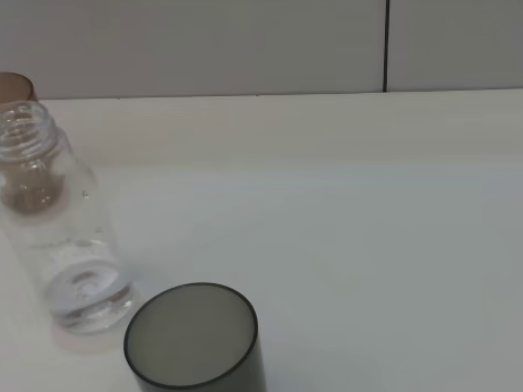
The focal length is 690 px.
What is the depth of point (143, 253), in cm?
51.2
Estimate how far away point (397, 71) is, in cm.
66.6
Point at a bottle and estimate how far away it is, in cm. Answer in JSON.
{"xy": [53, 243], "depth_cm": 42.1}
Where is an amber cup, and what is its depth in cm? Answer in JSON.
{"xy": [3, 90], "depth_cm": 53.3}
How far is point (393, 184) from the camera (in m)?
0.56
